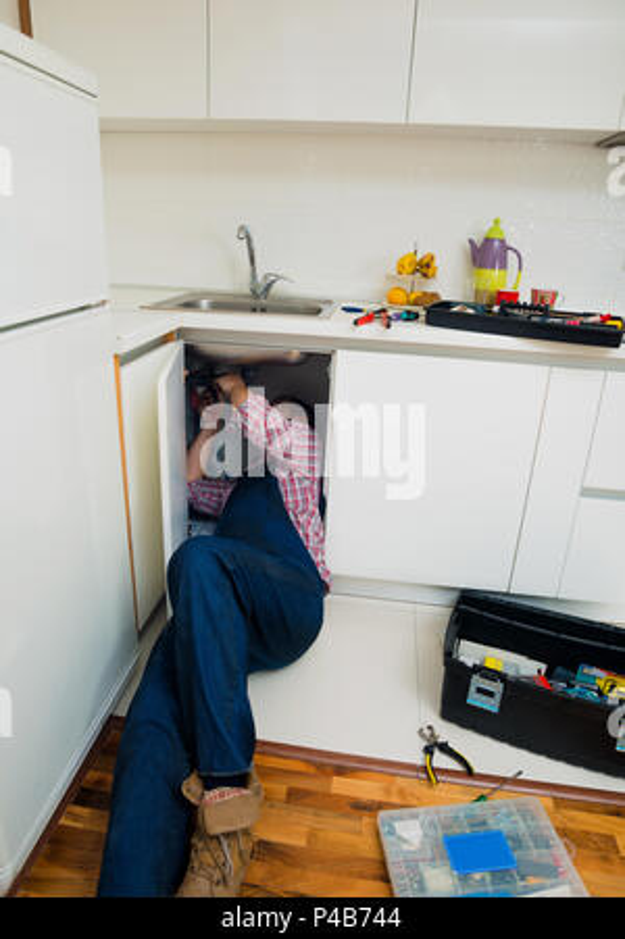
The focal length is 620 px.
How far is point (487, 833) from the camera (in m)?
1.15
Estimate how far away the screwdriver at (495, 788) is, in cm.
133.8
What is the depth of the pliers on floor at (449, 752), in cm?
140.9
